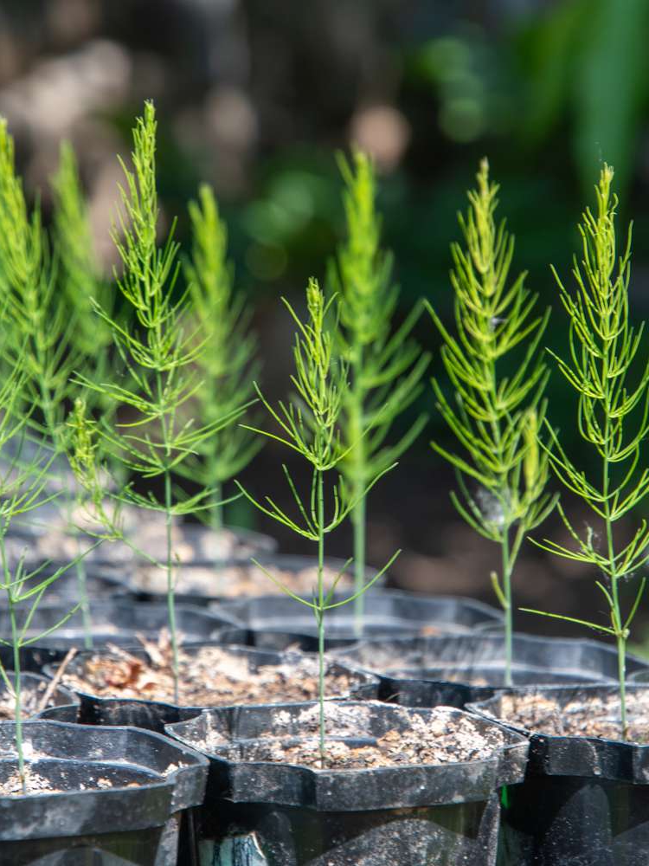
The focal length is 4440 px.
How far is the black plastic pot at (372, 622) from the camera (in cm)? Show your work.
Edge pixels: (235, 626), (497, 610)
True span ≈ 7.9 cm
Span in pixels = √((497 - 235)² + (626 - 610)²) = 262 px
Depth = focal length · true span / span in pixels = 4440 · 7.9 / 262 = 133.9 cm
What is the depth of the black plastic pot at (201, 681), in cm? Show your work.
Edge pixels: (61, 681), (377, 684)
True span ≈ 8.5 cm
Span in pixels = √((377 - 61)² + (684 - 681)²) = 316 px
Depth = focal length · true span / span in pixels = 4440 · 8.5 / 316 = 119.4 cm
